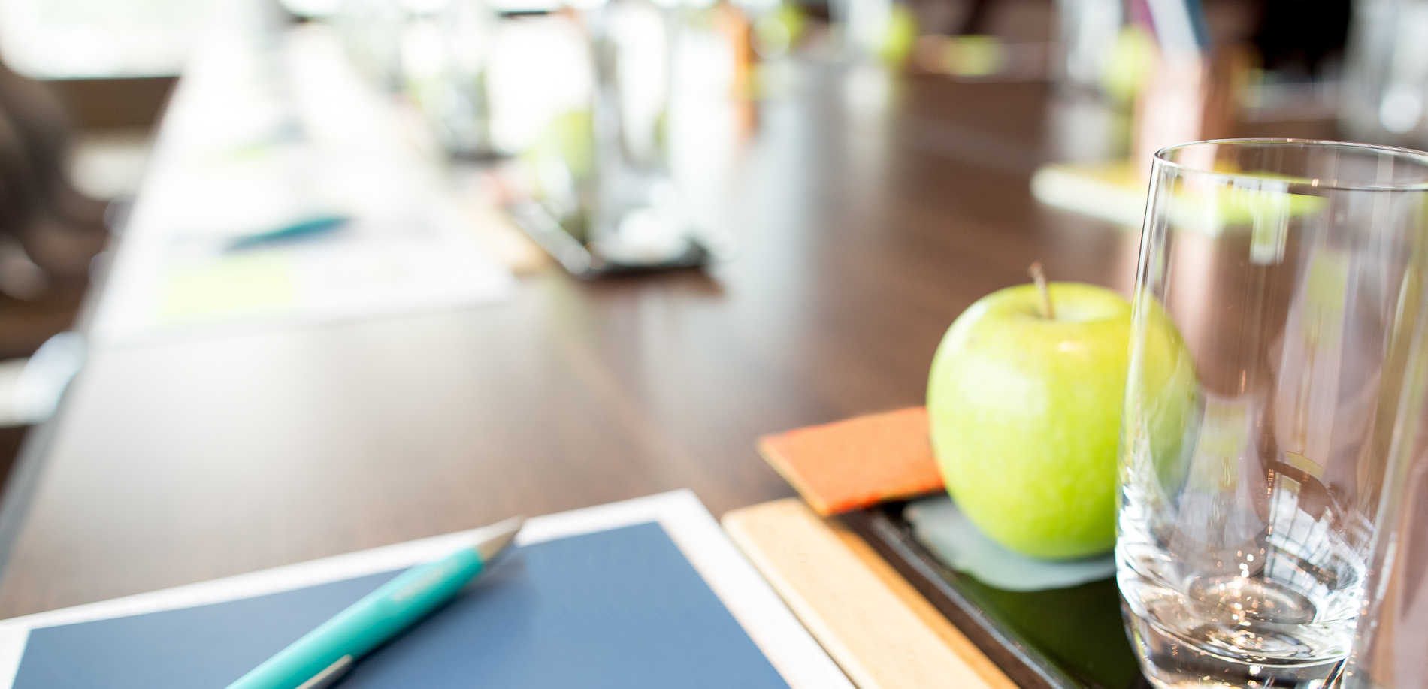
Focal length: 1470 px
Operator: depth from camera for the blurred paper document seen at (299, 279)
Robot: From the lens, the blurred paper document seen at (299, 279) is about 31.1 inches away.
